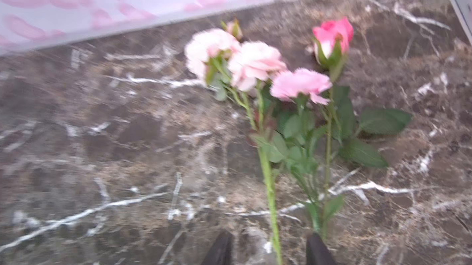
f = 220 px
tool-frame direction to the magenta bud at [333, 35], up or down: up
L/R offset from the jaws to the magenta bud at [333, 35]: 8.2 cm right
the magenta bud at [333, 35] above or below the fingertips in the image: above
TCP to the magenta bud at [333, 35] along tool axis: 23.7 cm
